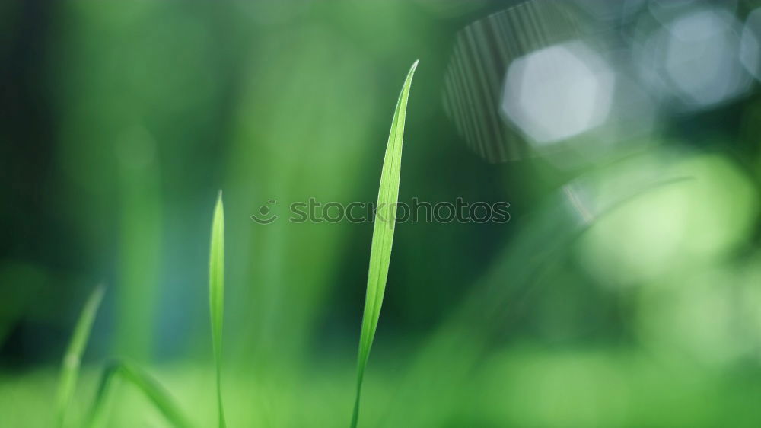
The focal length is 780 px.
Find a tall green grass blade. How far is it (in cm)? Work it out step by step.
Location: (76, 353)
Edges: (58, 425), (97, 286)
Size in pixels = sqrt((97 - 58)**2 + (425 - 286)**2) = 144 px
Actual size ~ 3.5 cm
Depth = focal length * actual size / size in pixels = 780 * 3.5 / 144 = 19.0 cm
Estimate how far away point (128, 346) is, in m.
0.279
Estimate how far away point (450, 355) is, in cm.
18.7
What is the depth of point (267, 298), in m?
0.239
